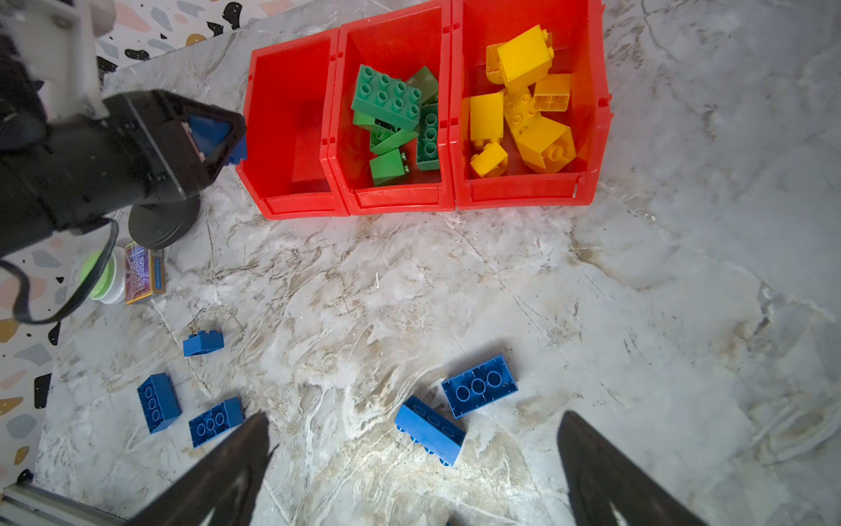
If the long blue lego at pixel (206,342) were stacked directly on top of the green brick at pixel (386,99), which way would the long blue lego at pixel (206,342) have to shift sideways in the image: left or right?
Right
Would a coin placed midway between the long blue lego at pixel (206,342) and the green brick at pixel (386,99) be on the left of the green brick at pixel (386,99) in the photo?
Yes
